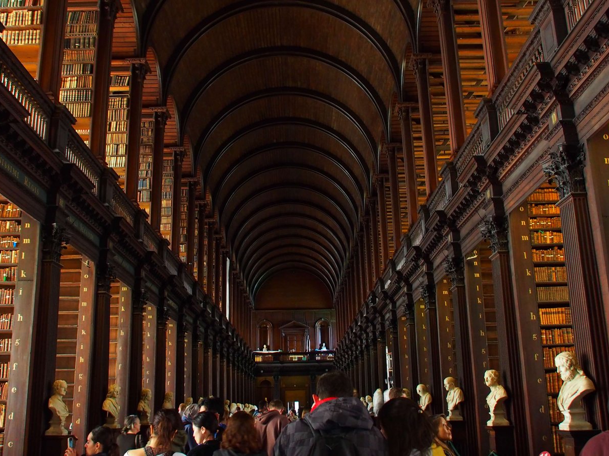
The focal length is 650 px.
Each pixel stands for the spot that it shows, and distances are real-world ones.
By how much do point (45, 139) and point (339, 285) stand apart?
3232cm

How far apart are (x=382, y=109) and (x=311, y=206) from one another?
16181mm

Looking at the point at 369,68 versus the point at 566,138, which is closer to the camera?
the point at 566,138

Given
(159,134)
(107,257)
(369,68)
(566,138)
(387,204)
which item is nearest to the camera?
(566,138)

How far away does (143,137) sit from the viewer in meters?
16.2

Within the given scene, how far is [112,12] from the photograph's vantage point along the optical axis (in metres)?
11.8

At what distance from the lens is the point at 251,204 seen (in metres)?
33.8

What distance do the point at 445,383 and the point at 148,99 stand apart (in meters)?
10.0

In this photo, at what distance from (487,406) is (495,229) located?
3011 millimetres

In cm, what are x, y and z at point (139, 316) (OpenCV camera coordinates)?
(-328, 177, 1296)

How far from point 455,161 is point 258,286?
36.6 metres

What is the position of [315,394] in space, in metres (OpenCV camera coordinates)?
(0.05, 0.82, 3.19)

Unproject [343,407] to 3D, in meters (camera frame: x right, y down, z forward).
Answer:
(0.17, 0.79, 2.87)

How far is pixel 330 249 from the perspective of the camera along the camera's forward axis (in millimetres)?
39778

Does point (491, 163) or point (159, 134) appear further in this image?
point (159, 134)

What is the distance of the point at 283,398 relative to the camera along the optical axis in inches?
1617

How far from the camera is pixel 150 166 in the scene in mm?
15752

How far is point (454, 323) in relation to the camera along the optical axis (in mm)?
12183

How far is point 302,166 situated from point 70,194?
2113cm

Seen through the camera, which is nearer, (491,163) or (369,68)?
(491,163)

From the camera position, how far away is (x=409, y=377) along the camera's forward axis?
1518 centimetres

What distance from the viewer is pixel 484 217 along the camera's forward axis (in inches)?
376

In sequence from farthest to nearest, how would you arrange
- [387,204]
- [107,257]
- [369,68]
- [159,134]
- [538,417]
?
1. [387,204]
2. [369,68]
3. [159,134]
4. [107,257]
5. [538,417]
